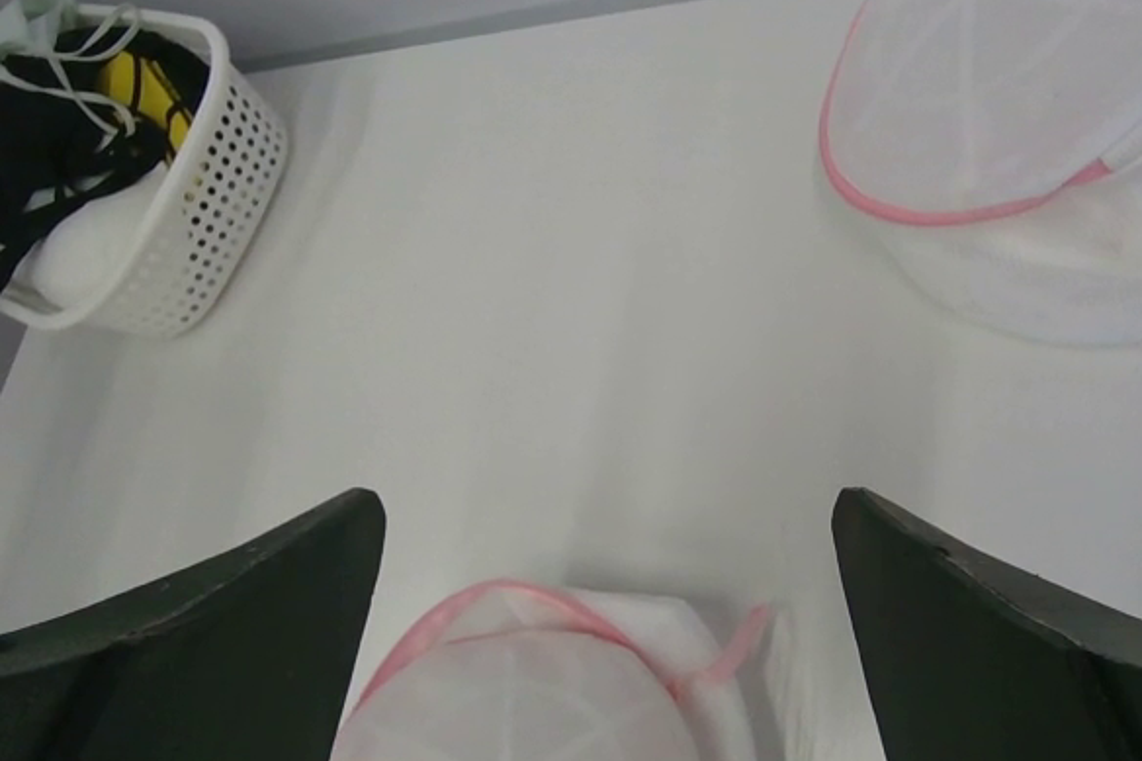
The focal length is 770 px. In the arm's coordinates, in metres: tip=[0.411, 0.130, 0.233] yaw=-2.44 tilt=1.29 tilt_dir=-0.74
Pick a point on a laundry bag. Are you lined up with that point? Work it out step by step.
Laundry bag: at (1037, 118)
Where the gripper would land if lowered vertically: (812, 621)
Error right in the picture ≈ 0.109 m
Error up in the picture ≈ 0.144 m
Picture right, in the arm's axes = (cos(yaw), sin(yaw)) = (cos(-2.44), sin(-2.44)) = (-0.764, -0.645)
Picture up, in the arm's axes = (-sin(yaw), cos(yaw)) = (0.645, -0.764)
Move = error right * picture right + error up * picture up = 0.109 * (-0.764, -0.645) + 0.144 * (0.645, -0.764) = (0.010, -0.180) m
Target = tip + move = (0.411, 0.130) + (0.010, -0.180) = (0.421, -0.050) m
Length of the move = sqrt(0.010^2 + (-0.180)^2) = 0.180 m
Lined up (within 0.02 m)? 0.180 >= 0.02, so no
